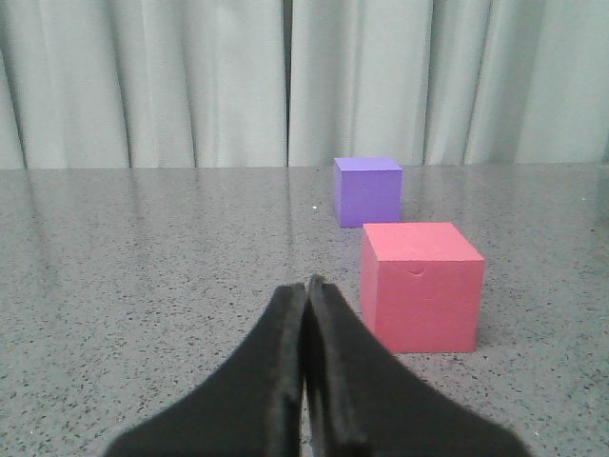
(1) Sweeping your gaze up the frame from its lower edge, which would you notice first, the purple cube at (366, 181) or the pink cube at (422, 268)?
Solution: the pink cube
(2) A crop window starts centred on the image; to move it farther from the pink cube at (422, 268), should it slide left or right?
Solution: left
